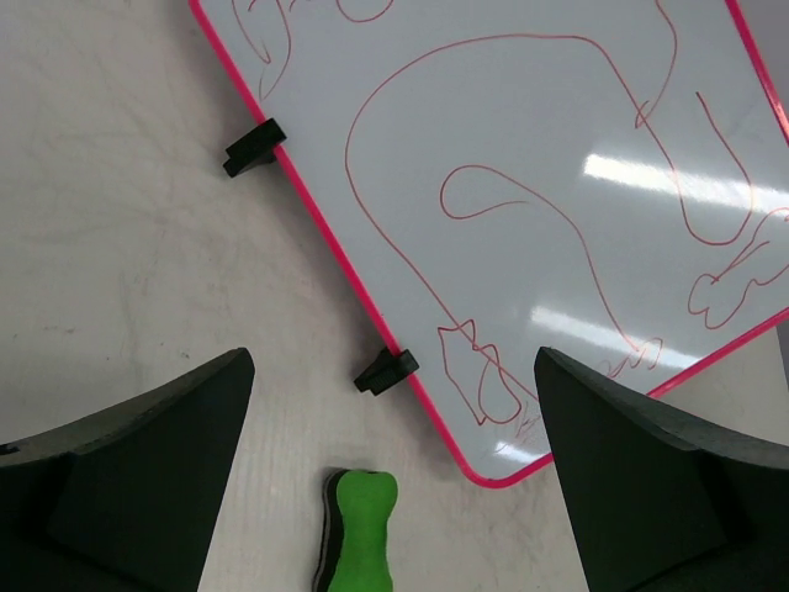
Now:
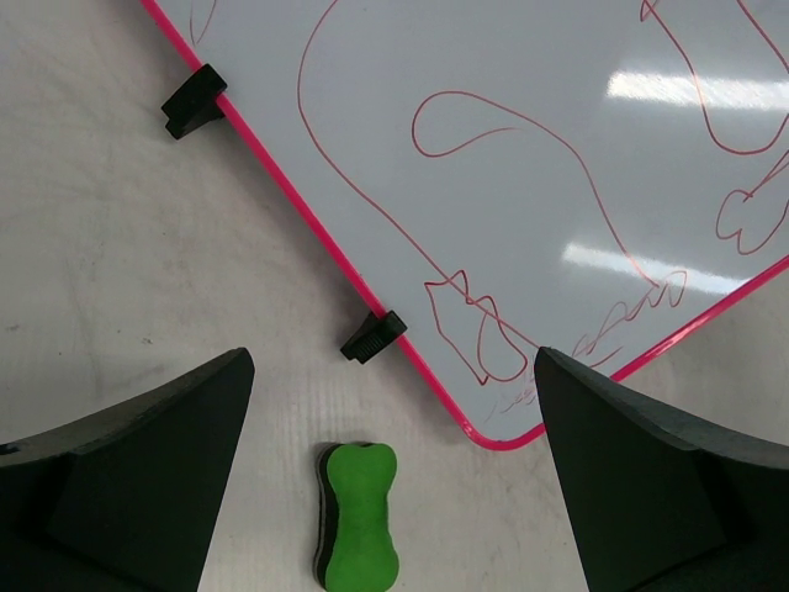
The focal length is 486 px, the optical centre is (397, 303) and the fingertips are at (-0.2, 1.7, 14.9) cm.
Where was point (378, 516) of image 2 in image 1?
[378, 541]
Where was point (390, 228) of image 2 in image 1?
[412, 276]
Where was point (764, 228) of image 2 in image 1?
[727, 308]
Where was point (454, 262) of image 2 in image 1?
[465, 311]
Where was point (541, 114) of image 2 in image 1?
[550, 192]
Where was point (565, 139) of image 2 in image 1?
[568, 216]
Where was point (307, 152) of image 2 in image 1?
[347, 201]
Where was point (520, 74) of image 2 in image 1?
[535, 157]
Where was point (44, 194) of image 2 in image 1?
[111, 213]
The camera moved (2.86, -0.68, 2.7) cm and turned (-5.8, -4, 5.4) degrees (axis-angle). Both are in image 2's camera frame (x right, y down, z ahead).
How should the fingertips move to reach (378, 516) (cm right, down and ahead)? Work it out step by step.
Same point in image 1: (378, 541)
Lens distortion: small
Corrected for the turn = (378, 541) rotated by (5.8, 4, -5.4) degrees = (431, 482)
Shift in x = 431 - 378 = 53 px
Pixels from centre = 431 - 397 = 34 px
Depth = (focal length × move right - pixels from centre × move ahead) / shift = (486 × 2.86 - 34 × 2.7) / 53 = (1389.96 - 91.8) / 53 = 1298.16 / 53 = 24.5 cm
Right of the camera = (x - centre x) × depth / focal length = (378 - 397) × 24.5 / 486 = -1.0 cm
Down from the camera = (y - centre y) × depth / focal length = (516 - 303) × 24.5 / 486 = 10.7 cm
From the fingertips = (right, down, depth) - fingertips = (-1.0, 10.7, 24.5) - (-0.2, 1.7, 14.9) = (-0.8, 9.0, 9.6) cm
Would the fingertips close on that exact spot? no
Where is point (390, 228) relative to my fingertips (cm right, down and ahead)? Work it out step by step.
Same point in image 1: (412, 276)
Lens distortion: small
Corrected for the turn = (412, 276) rotated by (5.8, 4, -5.4) degrees = (441, 223)
Shift in x = 441 - 390 = 51 px
Pixels from centre = 441 - 397 = 44 px
Depth = (focal length × move right - pixels from centre × move ahead) / shift = (486 × 2.86 - 44 × 2.7) / 51 = (1389.96 - 118.8) / 51 = 1271.16 / 51 = 24.9 cm
Right of the camera = (x - centre x) × depth / focal length = (390 - 397) × 24.9 / 486 = -0.4 cm
Down from the camera = (y - centre y) × depth / focal length = (228 - 303) × 24.9 / 486 = -3.8 cm
From the fingertips = (right, down, depth) - fingertips = (-0.4, -3.8, 24.9) - (-0.2, 1.7, 14.9) = (-0.2, -5.5, 10.0) cm
Would the fingertips close on that exact spot? no
